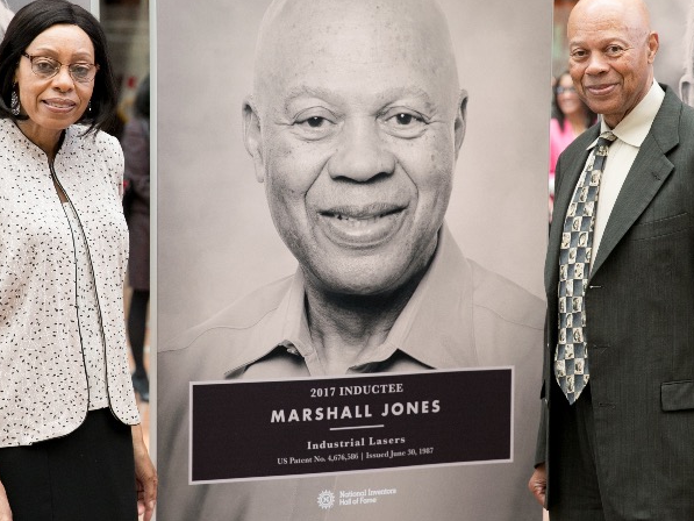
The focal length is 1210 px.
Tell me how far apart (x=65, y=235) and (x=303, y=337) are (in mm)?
1351

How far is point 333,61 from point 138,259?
4755mm

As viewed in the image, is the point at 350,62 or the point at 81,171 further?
the point at 350,62

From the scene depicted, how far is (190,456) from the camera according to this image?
3632mm

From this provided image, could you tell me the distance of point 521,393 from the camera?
156 inches

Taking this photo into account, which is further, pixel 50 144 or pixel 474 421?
pixel 474 421

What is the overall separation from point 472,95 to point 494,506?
4.37 ft

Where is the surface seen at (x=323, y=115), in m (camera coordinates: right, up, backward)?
(-0.07, 0.44, -3.66)

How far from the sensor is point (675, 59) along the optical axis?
3.95m

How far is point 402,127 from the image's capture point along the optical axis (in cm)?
374

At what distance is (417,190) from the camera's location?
378 centimetres

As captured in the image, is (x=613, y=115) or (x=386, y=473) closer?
(x=613, y=115)

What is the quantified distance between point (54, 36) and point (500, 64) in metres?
1.73

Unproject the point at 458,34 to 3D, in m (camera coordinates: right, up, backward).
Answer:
(0.35, 0.71, -3.79)

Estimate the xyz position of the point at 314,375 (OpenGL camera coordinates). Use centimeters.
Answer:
(-10, -35, -375)

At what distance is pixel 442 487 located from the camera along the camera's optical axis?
3.91 m

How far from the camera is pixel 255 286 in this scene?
12.0 feet

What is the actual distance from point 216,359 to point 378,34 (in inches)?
43.5

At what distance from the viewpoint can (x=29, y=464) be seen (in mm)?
2483

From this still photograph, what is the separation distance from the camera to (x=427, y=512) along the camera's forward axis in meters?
3.91

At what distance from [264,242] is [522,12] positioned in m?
1.11
